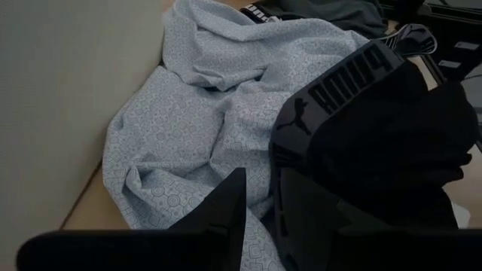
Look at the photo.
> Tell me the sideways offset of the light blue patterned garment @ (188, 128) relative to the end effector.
Left 6.2 cm
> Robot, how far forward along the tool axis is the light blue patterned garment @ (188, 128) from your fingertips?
Around 12.5 cm
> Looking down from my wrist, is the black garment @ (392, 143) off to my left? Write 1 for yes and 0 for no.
0
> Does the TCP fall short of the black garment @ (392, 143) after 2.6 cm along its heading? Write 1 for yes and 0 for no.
1
